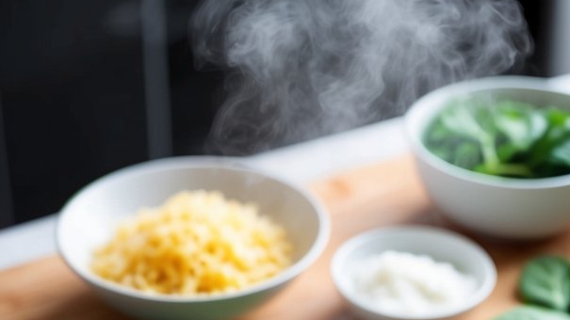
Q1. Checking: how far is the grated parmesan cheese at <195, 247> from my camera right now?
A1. 108.9 cm.

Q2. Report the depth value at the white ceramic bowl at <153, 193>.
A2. 118.2 cm.

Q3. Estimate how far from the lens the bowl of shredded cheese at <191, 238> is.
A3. 109.2 cm.

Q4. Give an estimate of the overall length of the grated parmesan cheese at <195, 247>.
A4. 11.5 cm.

